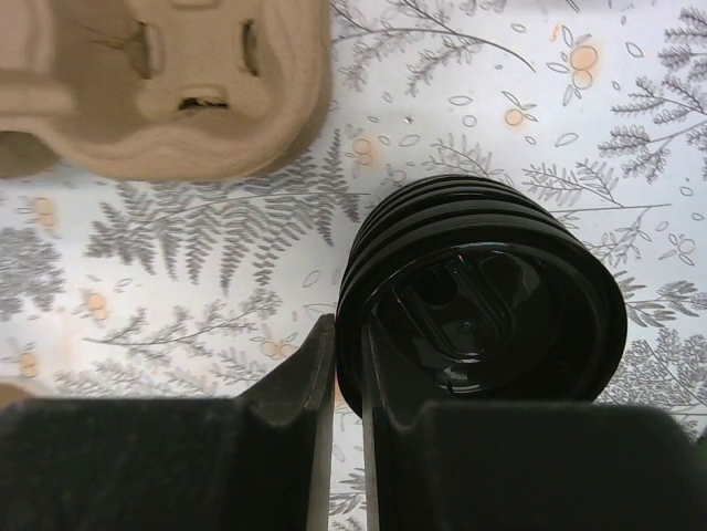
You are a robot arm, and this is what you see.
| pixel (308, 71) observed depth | 0.14 meters |
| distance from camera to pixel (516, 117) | 0.22 meters |
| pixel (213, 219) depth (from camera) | 0.24 meters |
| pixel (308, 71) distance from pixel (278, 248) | 0.11 meters |
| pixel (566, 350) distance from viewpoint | 0.15 meters |
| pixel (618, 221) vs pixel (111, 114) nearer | Pixel (111, 114) |
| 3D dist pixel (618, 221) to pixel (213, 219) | 0.22 meters |
